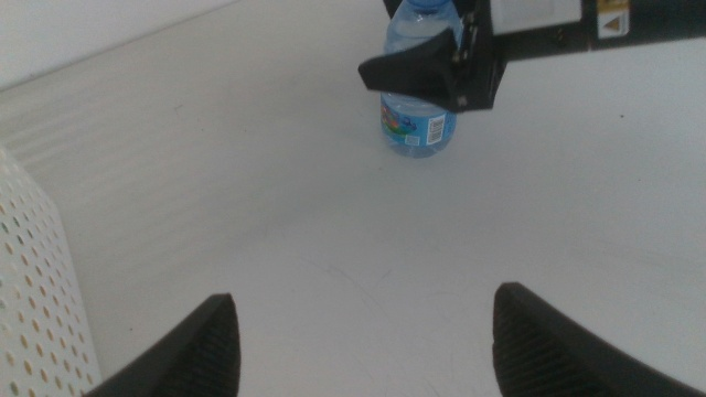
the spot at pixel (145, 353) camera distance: 9 centimetres
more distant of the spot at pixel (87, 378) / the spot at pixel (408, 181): the spot at pixel (408, 181)
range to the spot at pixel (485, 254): 38 centimetres
